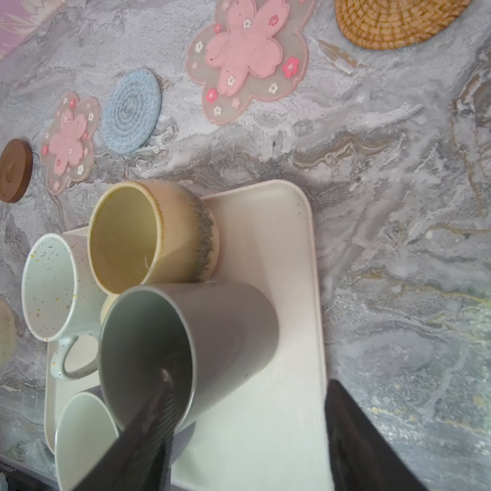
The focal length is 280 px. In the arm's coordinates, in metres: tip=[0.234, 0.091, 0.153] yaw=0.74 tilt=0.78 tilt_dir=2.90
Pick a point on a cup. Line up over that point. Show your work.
Cup: pixel (140, 241)
Going straight down, the gripper lands at: (332, 334)
Offset right in the picture ≈ -0.163 m
Offset up in the picture ≈ 0.076 m
Picture right, in the arm's axes = (cos(yaw), sin(yaw)) = (cos(0.74), sin(0.74)) = (0.738, 0.674)
Picture up, in the arm's axes = (-sin(yaw), cos(yaw)) = (-0.674, 0.738)
Move = offset right · picture right + offset up · picture up = -0.163 · (0.738, 0.674) + 0.076 · (-0.674, 0.738) = (-0.172, -0.054) m
Target = tip + move = (0.234, 0.091) + (-0.172, -0.054) = (0.062, 0.037) m
Length of the move = √((-0.172)² + (-0.054)²) = 0.180 m
Lined up before moving (within 0.02 m)? 0.180 ≥ 0.02, so no
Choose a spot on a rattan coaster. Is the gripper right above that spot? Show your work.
Rattan coaster: pixel (380, 24)
Going straight down, the gripper lands at: (332, 334)
Offset right in the picture ≈ 0.053 m
Offset up in the picture ≈ 0.230 m
Picture right, in the arm's axes = (cos(yaw), sin(yaw)) = (cos(0.74), sin(0.74)) = (0.738, 0.674)
Picture up, in the arm's axes = (-sin(yaw), cos(yaw)) = (-0.674, 0.738)
Move = offset right · picture right + offset up · picture up = 0.053 · (0.738, 0.674) + 0.230 · (-0.674, 0.738) = (-0.116, 0.205) m
Target = tip + move = (0.234, 0.091) + (-0.116, 0.205) = (0.118, 0.296) m
Length of the move = √((-0.116)² + 0.205²) = 0.236 m
Lined up (within 0.02 m)? 0.236 ≥ 0.02, so no
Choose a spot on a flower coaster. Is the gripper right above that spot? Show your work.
Flower coaster: pixel (246, 60)
Going straight down, the gripper lands at: (332, 334)
Offset right in the picture ≈ -0.070 m
Offset up in the picture ≈ 0.251 m
Picture right, in the arm's axes = (cos(yaw), sin(yaw)) = (cos(0.74), sin(0.74)) = (0.738, 0.674)
Picture up, in the arm's axes = (-sin(yaw), cos(yaw)) = (-0.674, 0.738)
Move = offset right · picture right + offset up · picture up = -0.070 · (0.738, 0.674) + 0.251 · (-0.674, 0.738) = (-0.221, 0.138) m
Target = tip + move = (0.234, 0.091) + (-0.221, 0.138) = (0.013, 0.229) m
Length of the move = √((-0.221)² + 0.138²) = 0.261 m
Lined up (within 0.02 m)? 0.261 ≥ 0.02, so no
